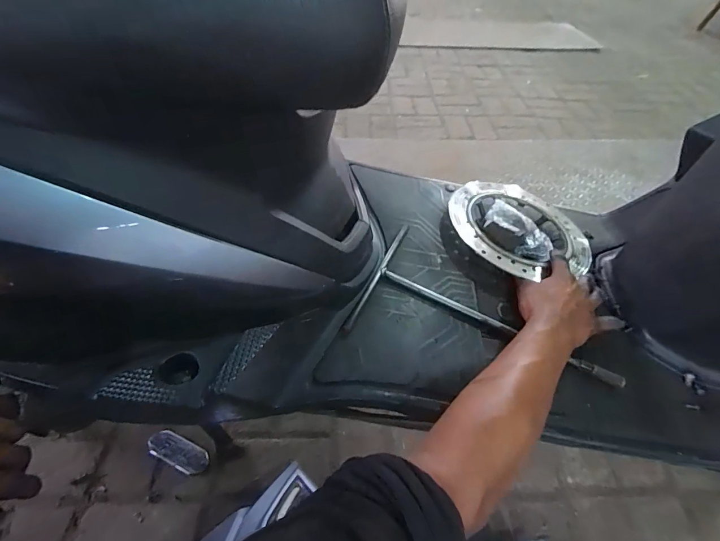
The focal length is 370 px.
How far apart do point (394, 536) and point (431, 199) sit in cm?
47.0

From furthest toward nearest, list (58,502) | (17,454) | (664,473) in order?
(664,473) > (58,502) > (17,454)

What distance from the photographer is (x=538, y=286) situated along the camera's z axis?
0.464 meters

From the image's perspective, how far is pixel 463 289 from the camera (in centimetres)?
49.0

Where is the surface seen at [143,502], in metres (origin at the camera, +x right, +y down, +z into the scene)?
(-0.378, 0.404, 0.654)

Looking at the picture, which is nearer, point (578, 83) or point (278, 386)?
point (278, 386)

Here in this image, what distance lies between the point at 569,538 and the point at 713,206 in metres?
0.561

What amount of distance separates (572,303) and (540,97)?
182.0 centimetres

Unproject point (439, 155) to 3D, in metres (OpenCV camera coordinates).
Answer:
(0.315, -0.454, 1.486)

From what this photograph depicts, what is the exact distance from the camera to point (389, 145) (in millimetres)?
1507

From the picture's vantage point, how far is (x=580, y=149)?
4.891ft

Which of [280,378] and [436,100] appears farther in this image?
[436,100]

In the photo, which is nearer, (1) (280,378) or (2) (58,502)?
(1) (280,378)

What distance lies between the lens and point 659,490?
2.268ft

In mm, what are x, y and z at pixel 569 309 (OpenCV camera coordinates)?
(236, 44, 421)

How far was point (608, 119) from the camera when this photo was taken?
1822 mm

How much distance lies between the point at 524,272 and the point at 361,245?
0.221m

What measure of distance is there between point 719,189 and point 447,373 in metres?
0.387

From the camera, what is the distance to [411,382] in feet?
1.264

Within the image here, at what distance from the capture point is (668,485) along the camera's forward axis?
0.695 meters

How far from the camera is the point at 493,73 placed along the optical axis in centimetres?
206.4

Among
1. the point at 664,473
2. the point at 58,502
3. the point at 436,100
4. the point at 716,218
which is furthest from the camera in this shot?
the point at 436,100

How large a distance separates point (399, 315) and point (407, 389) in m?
0.092
